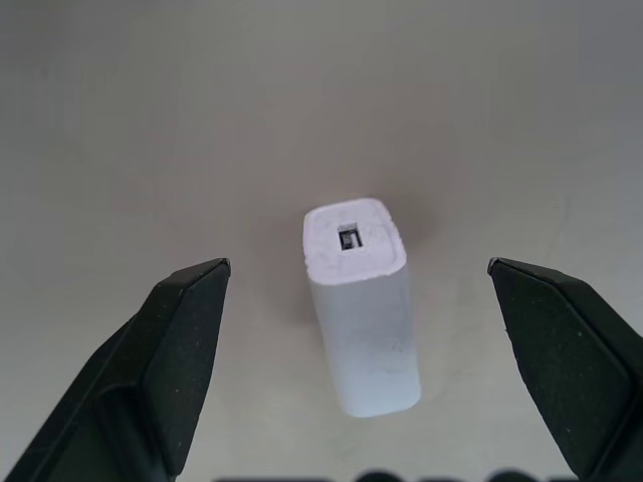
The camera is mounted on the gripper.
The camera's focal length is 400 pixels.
Estimate the white charger's real width, not how big it looks in the image. Use centimetres. Round it. Use a full sentence. The width of the white charger is 2 cm.
How far away from the viewer does the white charger sit (centimetres)? Round it. Use a full sentence. The photo places the white charger at a depth of 9 cm.
Check the length of the white charger. Use centimetres. Round it. Use a full sentence. The estimate for the length of the white charger is 6 cm.
